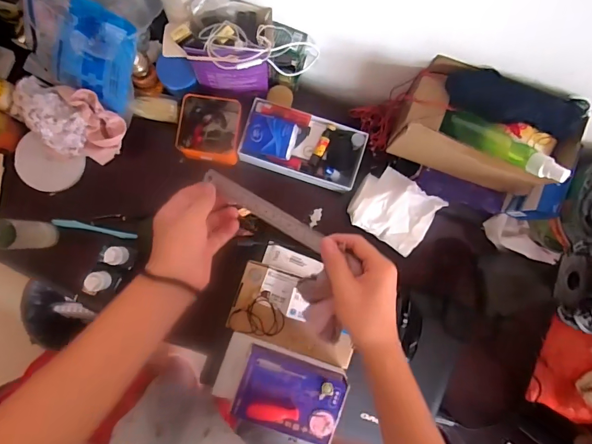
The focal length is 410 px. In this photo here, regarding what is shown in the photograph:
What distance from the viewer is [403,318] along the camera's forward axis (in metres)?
0.639

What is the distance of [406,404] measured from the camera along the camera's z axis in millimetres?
374

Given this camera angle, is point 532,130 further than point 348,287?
Yes

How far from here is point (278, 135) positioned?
620mm

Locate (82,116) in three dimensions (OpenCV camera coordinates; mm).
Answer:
(-323, -159, 606)

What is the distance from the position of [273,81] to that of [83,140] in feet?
1.052

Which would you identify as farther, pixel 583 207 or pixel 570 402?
pixel 570 402

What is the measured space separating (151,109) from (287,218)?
0.354 meters

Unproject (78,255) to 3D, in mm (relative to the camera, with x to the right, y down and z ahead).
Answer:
(-379, 59, 696)

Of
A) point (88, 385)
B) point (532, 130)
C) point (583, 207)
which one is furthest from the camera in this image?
point (583, 207)

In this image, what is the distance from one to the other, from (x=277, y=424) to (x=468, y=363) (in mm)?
350

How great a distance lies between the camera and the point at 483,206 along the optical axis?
26.03 inches

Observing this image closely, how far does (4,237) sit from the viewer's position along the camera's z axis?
0.535 metres

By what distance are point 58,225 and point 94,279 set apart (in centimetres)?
20.9

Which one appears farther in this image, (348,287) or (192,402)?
(192,402)

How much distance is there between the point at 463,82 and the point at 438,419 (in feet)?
1.748

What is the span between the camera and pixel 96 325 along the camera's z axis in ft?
1.132

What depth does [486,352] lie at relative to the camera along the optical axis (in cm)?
71.0

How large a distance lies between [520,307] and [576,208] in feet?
0.682

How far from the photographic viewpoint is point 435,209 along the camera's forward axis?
2.055 feet

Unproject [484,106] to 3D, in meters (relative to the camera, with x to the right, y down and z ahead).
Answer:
(0.226, -0.139, 0.497)

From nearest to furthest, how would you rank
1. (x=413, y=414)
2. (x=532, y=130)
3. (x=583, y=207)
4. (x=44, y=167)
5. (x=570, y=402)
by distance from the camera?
(x=413, y=414)
(x=532, y=130)
(x=583, y=207)
(x=44, y=167)
(x=570, y=402)

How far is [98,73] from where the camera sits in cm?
56.6
